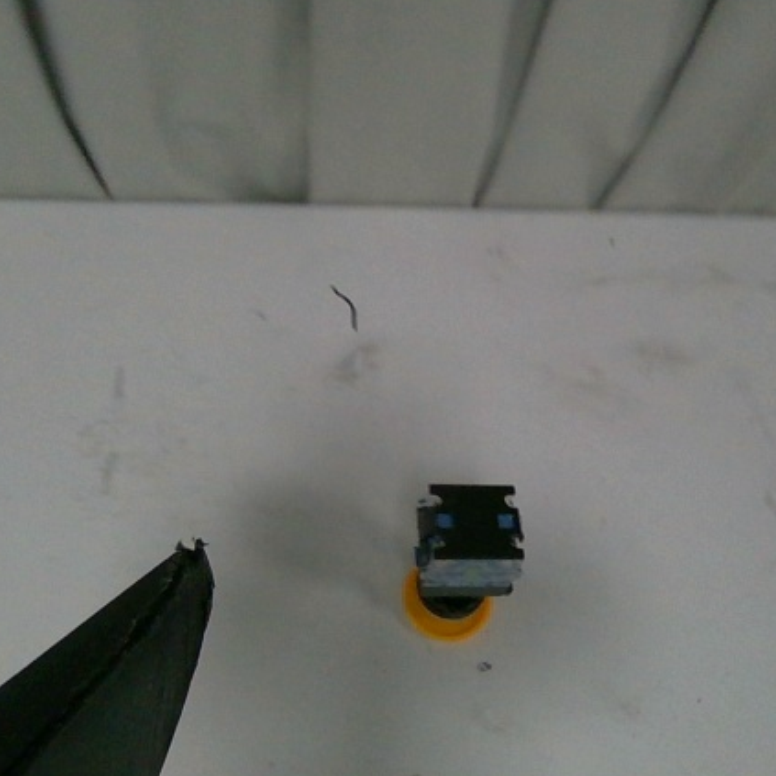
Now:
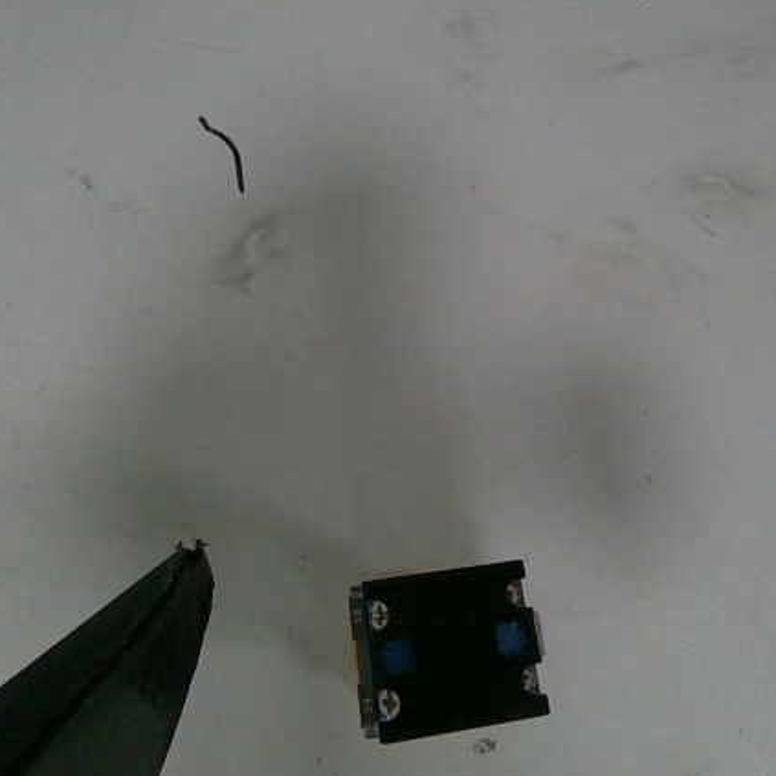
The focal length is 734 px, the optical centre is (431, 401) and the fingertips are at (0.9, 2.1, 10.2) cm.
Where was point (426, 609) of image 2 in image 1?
[461, 501]
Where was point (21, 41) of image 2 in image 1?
[230, 238]
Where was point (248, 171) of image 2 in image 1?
[359, 318]
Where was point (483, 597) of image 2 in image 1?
[491, 500]
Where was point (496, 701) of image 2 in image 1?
[496, 547]
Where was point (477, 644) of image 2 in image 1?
[487, 521]
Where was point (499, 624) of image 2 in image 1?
[500, 514]
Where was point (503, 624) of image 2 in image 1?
[501, 514]
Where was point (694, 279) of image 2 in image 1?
[639, 406]
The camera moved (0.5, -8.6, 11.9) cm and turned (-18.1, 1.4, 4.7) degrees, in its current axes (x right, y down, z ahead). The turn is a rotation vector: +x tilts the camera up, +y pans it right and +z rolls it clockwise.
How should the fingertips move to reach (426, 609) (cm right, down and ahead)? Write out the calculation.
Same point in image 1: (461, 501)
Lens distortion: small
Corrected for the turn = (461, 501) rotated by (18.1, -1.4, -4.7) degrees = (442, 265)
Disparity in y = 265 − 609 = -344 px
Pixels from centre = 265 − 401 = -136 px
Depth = (focal length × move down − pixels from centre × move ahead) / disparity = (734 × (-8.6) − (-136) × 11.9) / (-344) = (-6312.4 − (-1618.4)) / (-344) = -4694 / (-344) = 13.6 cm
Right of the camera = (x − centre x) × depth / focal length = (426 − 431) × 13.6 / 734 = -0.1 cm
Down from the camera = (y − centre y) × depth / focal length = (609 − 401) × 13.6 / 734 = 3.9 cm
From the fingertips = (right, down, depth) − fingertips = (-0.1, 3.9, 13.6) − (0.9, 2.1, 10.2) = (-1.0, 1.8, 3.4) cm
Between the fingers? no
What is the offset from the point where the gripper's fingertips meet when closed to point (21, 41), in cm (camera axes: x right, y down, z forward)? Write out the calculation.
Same point in image 1: (230, 238)
Lens distortion: small
Corrected for the turn = (230, 238) rotated by (18.1, -1.4, -4.7) degrees = (158, -14)
Disparity in x = 158 − 21 = 137 px
Pixels from centre = 158 − 431 = -273 px
Depth = (focal length × move right − pixels from centre × move ahead) / disparity = (734 × 0.5 − (-273) × 11.9) / 137 = (367 − (-3248.7)) / 137 = 3615.7 / 137 = 26.4 cm
Right of the camera ≈ -15.0 cm
Down from the camera ≈ -13.1 cm
From the fingertips = (right, down, depth) − fingertips = (-15.0, -13.1, 26.4) − (0.9, 2.1, 10.2) = (-15.9, -15.2, 16.2) cm
Between the fingers? no
